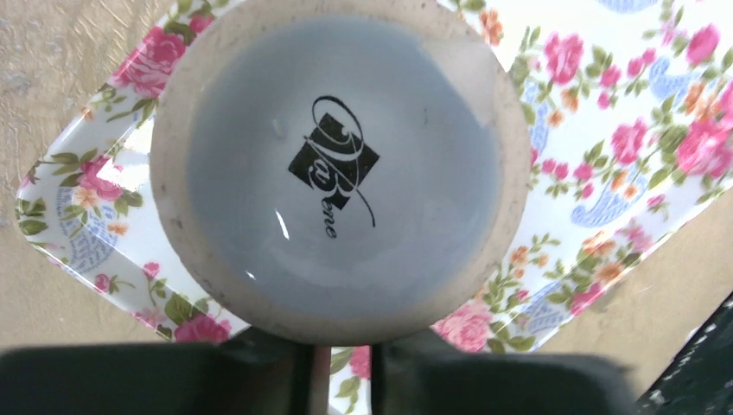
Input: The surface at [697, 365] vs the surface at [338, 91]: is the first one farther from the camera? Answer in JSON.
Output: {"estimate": true}
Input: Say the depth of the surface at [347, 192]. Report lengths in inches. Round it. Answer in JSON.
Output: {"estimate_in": 3}
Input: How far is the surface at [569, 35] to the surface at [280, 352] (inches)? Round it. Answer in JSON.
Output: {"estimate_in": 7}
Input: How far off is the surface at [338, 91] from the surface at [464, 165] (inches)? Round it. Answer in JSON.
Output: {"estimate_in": 1}
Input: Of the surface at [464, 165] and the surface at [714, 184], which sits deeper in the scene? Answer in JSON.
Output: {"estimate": "surface at [714, 184]"}
